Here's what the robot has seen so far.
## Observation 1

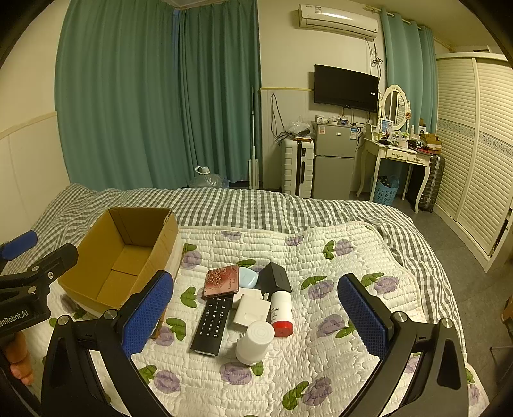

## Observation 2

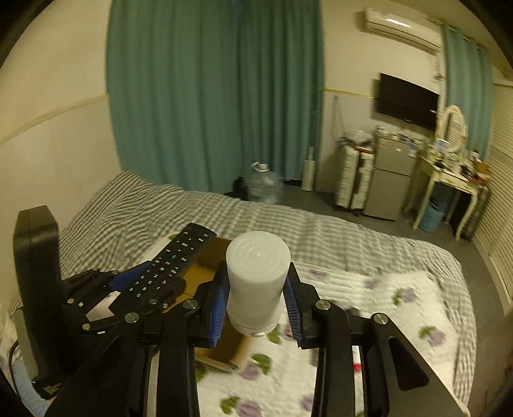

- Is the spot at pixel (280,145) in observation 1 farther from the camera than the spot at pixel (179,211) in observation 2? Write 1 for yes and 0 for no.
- 1
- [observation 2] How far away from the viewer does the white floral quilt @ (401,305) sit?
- 0.329 meters
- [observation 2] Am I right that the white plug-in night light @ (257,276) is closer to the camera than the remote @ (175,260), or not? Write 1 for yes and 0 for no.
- 1
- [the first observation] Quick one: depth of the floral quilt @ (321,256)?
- 0.393 meters
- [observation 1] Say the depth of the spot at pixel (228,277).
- 0.352 meters
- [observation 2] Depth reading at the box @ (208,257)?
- 0.422 meters
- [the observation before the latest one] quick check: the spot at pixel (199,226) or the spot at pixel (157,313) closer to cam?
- The spot at pixel (157,313)
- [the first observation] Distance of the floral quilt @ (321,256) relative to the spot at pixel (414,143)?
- 2.014 meters
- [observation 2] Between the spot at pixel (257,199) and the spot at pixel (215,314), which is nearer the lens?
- The spot at pixel (215,314)
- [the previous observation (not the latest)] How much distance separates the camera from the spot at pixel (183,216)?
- 0.484 meters
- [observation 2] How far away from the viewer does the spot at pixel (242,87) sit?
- 1.842 meters
